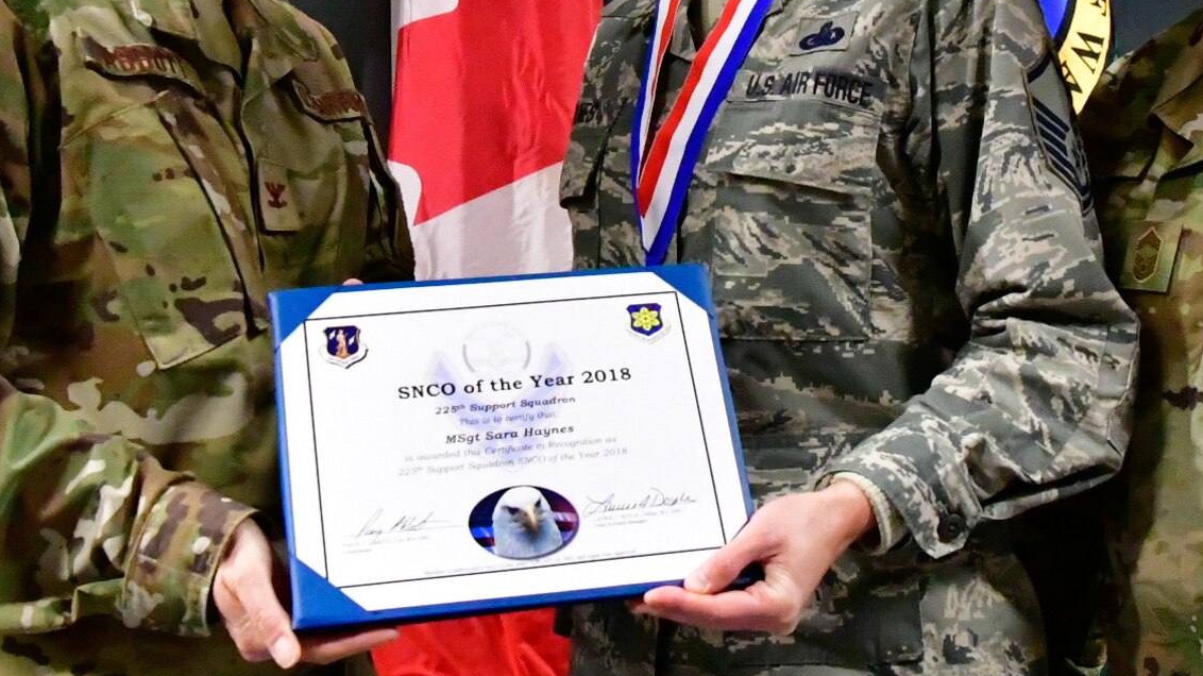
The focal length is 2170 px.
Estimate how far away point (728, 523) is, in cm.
159.0
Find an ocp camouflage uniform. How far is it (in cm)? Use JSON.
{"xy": [72, 374], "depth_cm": 164.3}
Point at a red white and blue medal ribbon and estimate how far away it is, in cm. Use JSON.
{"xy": [718, 47], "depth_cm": 183.6}
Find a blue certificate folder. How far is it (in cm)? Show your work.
Location: (502, 442)
Endpoints: (281, 472), (731, 412)
Span in pixels = sqrt((731 - 281)**2 + (472 - 412)**2) = 454 px
Physical span ~ 33.3 cm
Distance from the camera = focal length * physical span / span in pixels = 2170 * 33.3 / 454 = 159.2 cm
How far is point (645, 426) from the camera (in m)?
1.621
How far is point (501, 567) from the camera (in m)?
1.535
